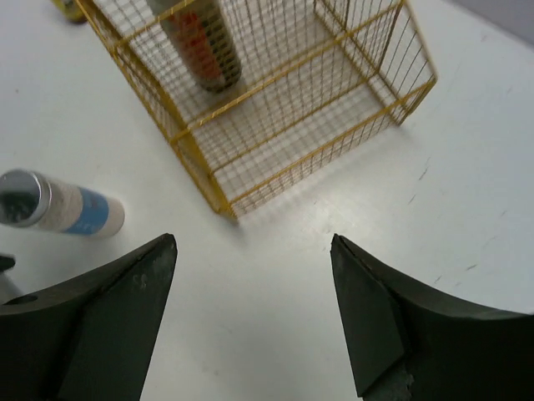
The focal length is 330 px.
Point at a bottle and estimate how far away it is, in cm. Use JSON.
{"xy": [197, 31], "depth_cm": 30.9}
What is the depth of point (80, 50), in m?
0.513
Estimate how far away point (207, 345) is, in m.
0.416
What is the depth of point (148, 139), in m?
0.474
